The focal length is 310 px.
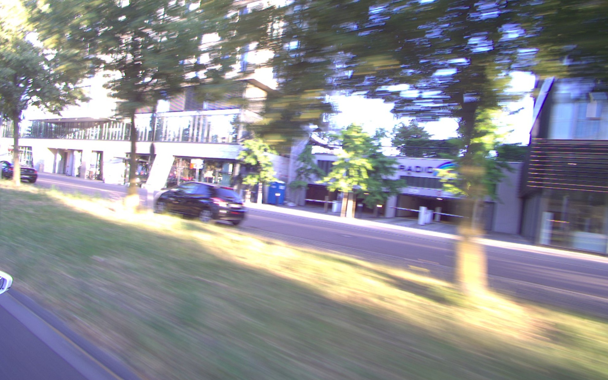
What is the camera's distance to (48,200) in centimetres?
1166

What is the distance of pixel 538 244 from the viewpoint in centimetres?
1522

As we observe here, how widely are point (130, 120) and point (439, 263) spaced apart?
9400 mm

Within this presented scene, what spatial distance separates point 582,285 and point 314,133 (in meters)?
8.09

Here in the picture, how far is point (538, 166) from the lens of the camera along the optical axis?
15016 mm

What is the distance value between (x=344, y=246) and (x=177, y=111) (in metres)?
25.8

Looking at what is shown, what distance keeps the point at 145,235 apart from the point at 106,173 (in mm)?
34398

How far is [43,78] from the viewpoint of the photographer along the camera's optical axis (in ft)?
50.9

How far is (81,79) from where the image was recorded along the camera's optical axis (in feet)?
32.3

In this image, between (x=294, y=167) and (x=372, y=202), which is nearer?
(x=372, y=202)

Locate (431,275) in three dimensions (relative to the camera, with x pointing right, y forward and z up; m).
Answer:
(2.74, 6.80, -1.60)

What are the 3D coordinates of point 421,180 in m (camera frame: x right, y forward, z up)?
(10.48, 28.15, 1.58)

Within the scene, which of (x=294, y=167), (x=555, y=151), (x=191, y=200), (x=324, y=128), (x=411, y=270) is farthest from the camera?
(x=294, y=167)

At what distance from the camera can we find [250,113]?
6004mm

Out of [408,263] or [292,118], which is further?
[408,263]

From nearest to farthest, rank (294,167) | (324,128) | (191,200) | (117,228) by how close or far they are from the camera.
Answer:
(324,128)
(117,228)
(191,200)
(294,167)

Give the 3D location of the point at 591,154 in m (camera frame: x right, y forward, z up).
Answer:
(13.63, 14.87, 2.04)

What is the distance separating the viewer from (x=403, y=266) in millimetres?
7967

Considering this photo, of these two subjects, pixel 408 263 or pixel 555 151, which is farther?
pixel 555 151

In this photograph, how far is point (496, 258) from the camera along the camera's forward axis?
1078cm

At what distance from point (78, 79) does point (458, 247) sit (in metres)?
10.2

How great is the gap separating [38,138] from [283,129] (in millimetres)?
58050

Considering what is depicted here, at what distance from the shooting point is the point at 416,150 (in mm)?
30271
